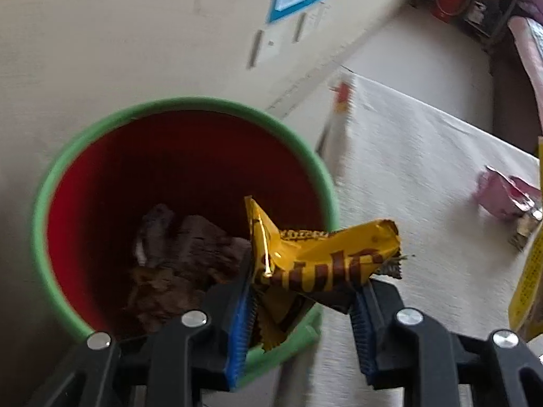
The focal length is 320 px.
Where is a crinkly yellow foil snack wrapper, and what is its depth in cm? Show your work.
Location: (322, 260)
Edges: (252, 273), (398, 260)
Size in pixels = sqrt((398 - 252)^2 + (273 - 260)^2) = 147 px
Physical size ≈ 4.7 cm
Depth = focal length * physical size / size in pixels = 320 * 4.7 / 147 = 10.2 cm
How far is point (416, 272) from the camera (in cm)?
28.1
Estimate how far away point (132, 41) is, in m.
0.301
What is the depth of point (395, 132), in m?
0.385
